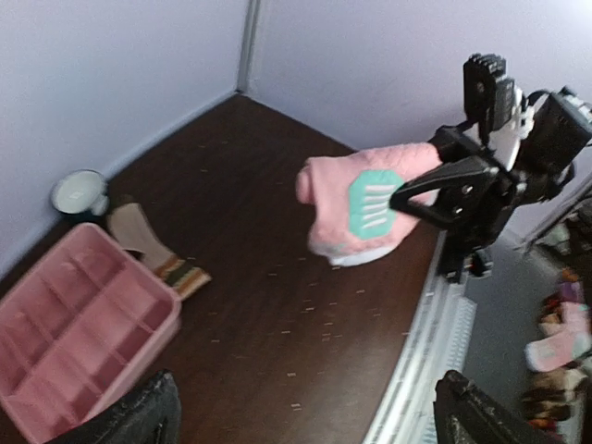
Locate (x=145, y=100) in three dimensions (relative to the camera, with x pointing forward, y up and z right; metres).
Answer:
(0.630, 0.312, -0.376)

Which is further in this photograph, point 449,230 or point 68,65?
point 68,65

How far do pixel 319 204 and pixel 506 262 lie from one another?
800 millimetres

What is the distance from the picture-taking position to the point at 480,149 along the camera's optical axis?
8.52 inches

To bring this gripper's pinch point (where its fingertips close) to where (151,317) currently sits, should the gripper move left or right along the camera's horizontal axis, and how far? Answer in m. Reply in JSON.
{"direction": "left", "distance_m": 0.233}

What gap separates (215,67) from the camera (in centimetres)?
78.7

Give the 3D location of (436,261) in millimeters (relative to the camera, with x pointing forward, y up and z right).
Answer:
(684, -70, 310)

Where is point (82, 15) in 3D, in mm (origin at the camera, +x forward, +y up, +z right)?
(357, 378, -386)

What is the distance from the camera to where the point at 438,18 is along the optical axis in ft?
1.772

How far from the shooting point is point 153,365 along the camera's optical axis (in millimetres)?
409

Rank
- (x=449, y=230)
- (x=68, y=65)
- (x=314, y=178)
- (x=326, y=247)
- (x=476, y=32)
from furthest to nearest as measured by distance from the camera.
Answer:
(x=476, y=32)
(x=68, y=65)
(x=449, y=230)
(x=326, y=247)
(x=314, y=178)

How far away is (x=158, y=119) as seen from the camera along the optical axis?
2.323ft

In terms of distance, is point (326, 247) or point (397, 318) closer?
point (326, 247)

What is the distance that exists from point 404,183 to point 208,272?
0.419m

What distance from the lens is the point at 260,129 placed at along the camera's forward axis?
80.3 centimetres

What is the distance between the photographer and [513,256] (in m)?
0.776

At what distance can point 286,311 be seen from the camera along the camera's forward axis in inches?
20.69

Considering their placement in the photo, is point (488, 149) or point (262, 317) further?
point (262, 317)

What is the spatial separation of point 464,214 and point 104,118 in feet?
2.244

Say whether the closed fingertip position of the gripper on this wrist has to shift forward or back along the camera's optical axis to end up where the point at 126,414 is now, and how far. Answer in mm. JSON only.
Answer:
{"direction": "back", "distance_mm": 31}

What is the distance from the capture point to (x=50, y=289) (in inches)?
16.14

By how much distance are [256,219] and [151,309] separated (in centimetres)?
28.1

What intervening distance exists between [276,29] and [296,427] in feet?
3.051

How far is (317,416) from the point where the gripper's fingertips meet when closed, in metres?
0.412

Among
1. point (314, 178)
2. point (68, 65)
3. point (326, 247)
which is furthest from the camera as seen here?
point (68, 65)

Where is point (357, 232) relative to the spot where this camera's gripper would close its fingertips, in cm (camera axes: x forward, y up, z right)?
(11.1, 5.2, 3.4)

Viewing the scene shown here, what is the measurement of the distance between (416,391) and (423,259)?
0.301 meters
